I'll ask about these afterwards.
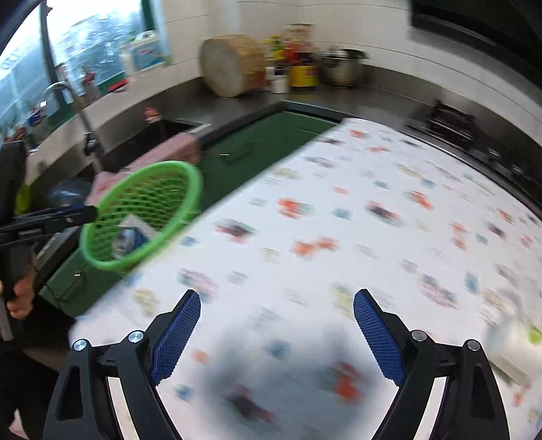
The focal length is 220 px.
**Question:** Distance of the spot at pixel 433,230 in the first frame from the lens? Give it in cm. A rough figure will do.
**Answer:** Its depth is about 25 cm.

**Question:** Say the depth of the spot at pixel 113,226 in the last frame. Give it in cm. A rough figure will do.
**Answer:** About 40 cm from the camera.

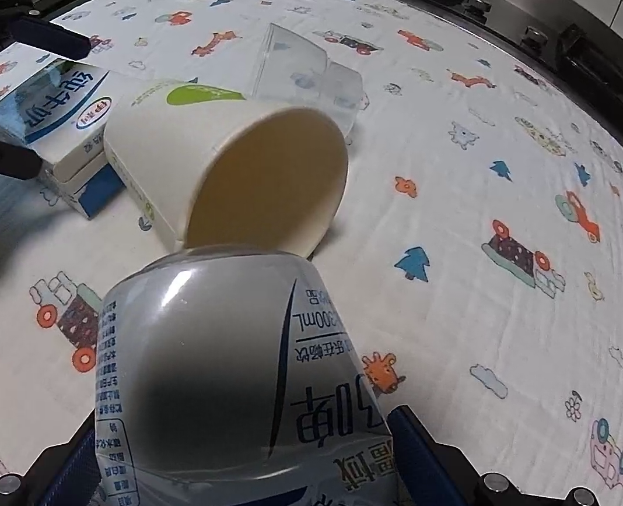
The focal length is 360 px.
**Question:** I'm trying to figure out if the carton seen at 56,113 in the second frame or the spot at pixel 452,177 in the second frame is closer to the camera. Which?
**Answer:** Going with the carton seen at 56,113 in the second frame.

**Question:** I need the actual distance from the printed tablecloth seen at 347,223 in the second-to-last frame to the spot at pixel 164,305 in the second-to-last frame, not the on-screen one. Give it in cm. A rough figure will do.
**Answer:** My estimate is 25 cm.

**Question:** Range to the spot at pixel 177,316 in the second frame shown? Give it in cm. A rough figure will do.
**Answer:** It's 7 cm away.

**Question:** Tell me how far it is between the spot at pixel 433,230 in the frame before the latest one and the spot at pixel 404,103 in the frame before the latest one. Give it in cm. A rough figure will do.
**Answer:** My estimate is 76 cm.

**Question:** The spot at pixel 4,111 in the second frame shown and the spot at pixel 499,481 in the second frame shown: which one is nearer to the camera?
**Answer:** The spot at pixel 499,481 in the second frame shown is in front.

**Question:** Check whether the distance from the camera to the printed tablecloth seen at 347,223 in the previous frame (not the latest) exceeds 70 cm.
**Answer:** No

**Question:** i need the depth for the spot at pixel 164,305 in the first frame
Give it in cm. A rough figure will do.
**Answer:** Somewhere near 22 cm.

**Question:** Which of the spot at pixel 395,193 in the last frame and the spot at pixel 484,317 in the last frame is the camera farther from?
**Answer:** I'd go with the spot at pixel 395,193 in the last frame.

